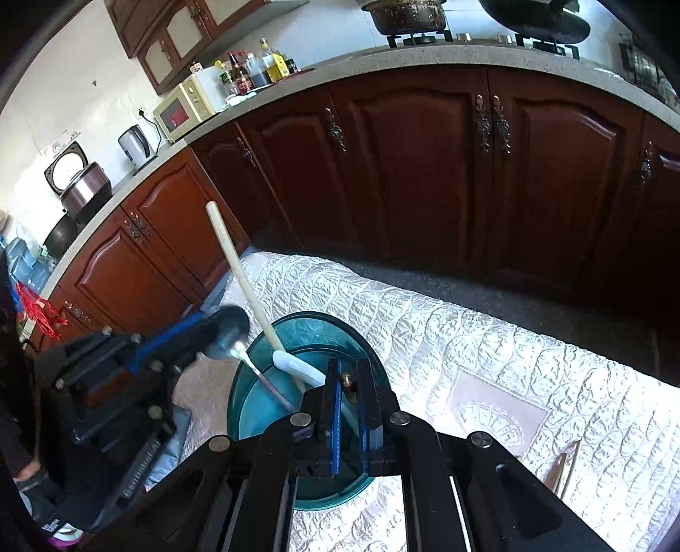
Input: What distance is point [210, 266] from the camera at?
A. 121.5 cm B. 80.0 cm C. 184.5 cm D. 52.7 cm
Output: A. 121.5 cm
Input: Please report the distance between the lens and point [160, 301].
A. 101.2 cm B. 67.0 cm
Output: A. 101.2 cm
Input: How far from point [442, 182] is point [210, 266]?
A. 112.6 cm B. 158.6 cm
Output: A. 112.6 cm
